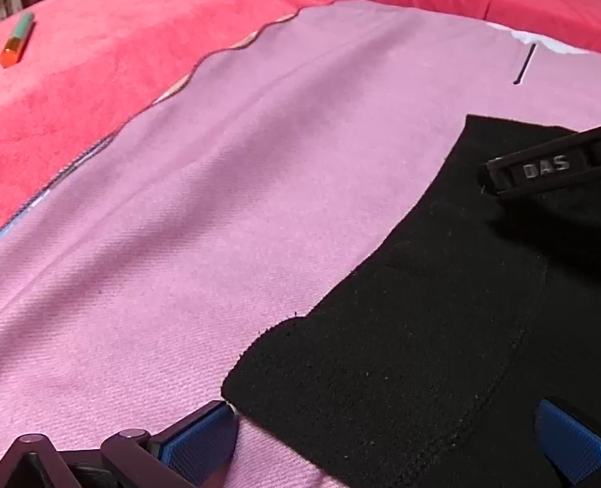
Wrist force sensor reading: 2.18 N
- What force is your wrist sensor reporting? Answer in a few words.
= 2.18 N
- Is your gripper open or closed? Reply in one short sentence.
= Your gripper is open, with its two fingertips well apart.
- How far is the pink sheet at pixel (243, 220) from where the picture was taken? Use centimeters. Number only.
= 23.3
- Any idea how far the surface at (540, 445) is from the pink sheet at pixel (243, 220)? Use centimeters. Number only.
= 16.9
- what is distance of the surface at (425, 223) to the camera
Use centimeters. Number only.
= 22.4
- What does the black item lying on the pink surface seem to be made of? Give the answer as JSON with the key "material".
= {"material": "fabric"}
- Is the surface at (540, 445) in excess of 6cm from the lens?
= yes
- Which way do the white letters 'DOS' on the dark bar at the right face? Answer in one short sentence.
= The letters on the dark bar actually read 'DAS', and they look upright to the camera.
